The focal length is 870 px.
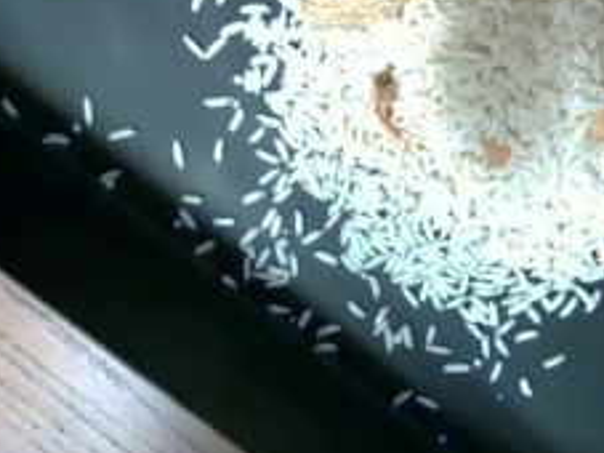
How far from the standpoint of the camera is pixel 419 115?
199 mm

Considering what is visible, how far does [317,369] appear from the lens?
0.224m

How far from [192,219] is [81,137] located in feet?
0.110

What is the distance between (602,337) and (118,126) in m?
0.130

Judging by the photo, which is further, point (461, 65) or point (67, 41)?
point (67, 41)

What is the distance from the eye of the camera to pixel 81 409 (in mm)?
249

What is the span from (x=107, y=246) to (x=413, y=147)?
77 millimetres

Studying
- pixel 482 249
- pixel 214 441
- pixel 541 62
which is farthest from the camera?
pixel 214 441

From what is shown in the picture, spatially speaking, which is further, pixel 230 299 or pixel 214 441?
pixel 214 441

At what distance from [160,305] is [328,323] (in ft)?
0.138

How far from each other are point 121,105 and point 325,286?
2.61 inches

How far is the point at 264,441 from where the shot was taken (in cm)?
19.6

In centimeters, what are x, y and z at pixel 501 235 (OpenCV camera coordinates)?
(4.8, 0.2, 20.5)

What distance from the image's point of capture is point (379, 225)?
0.211m

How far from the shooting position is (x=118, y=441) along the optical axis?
0.250 metres

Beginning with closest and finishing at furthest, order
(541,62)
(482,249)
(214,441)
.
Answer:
1. (541,62)
2. (482,249)
3. (214,441)

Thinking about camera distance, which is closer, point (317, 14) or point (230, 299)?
point (317, 14)

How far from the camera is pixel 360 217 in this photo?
0.694ft

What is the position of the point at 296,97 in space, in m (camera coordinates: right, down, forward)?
(-0.001, -0.030, 0.206)

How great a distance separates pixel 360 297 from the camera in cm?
21.9

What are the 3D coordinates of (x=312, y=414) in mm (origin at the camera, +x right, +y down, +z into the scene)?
(3, 46, 213)

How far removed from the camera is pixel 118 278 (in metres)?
0.209

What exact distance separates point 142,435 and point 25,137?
0.087m
